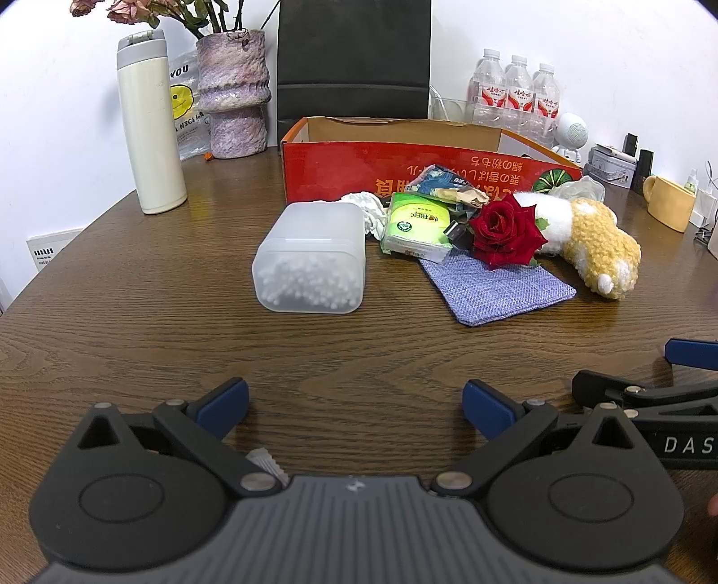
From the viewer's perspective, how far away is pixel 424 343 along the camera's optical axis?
18.8 cm

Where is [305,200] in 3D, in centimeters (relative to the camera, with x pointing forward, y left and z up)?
(31.5, 5.2, 10.0)

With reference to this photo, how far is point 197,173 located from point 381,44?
367 mm

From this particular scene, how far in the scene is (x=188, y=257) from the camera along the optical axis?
0.860 feet

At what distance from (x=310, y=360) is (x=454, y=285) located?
0.353 ft

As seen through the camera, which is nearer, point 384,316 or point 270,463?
point 270,463

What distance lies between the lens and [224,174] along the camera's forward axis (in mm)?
457

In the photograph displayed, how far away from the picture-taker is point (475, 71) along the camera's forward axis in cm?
51.4

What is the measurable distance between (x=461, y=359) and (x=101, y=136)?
0.891 m

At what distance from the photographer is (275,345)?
0.185 metres

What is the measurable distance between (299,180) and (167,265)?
0.145 m

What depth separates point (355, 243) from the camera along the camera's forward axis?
19.7cm

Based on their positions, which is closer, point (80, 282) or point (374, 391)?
point (374, 391)

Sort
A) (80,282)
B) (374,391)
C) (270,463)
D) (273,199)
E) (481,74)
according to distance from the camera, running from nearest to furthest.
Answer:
(270,463)
(374,391)
(80,282)
(273,199)
(481,74)

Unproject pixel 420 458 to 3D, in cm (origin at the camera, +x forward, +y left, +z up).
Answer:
(13.3, -2.7, -6.8)

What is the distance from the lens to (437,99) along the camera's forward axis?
1.840ft

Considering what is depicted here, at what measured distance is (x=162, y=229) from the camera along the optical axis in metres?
0.309

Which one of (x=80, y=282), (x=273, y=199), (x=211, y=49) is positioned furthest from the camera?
(x=211, y=49)

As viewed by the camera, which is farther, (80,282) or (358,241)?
(80,282)

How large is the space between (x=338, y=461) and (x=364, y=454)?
0.012 metres

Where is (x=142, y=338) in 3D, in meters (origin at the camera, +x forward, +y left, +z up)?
(0.185, 0.140, -0.024)

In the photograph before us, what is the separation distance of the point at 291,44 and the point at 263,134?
182mm

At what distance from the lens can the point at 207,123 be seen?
548mm
